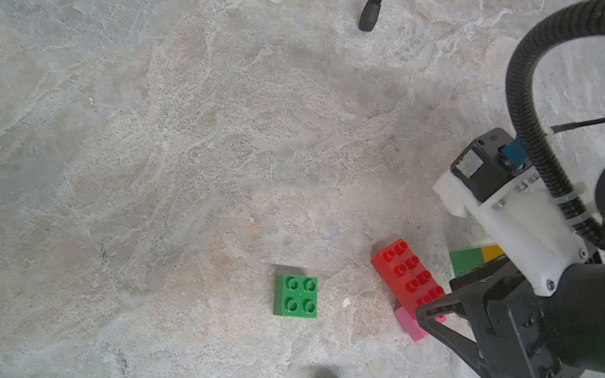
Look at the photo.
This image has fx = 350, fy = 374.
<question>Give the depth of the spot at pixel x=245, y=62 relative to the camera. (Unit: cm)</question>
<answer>33.0 cm</answer>
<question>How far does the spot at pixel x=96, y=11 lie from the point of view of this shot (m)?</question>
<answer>0.283 m</answer>
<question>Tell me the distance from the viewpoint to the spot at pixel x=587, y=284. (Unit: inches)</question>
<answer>7.8 in</answer>
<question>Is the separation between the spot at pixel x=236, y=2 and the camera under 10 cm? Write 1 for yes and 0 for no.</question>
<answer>0</answer>
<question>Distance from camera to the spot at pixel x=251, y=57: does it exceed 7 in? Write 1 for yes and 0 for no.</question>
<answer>1</answer>
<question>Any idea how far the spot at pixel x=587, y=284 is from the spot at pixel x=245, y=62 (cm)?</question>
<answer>29.2 cm</answer>
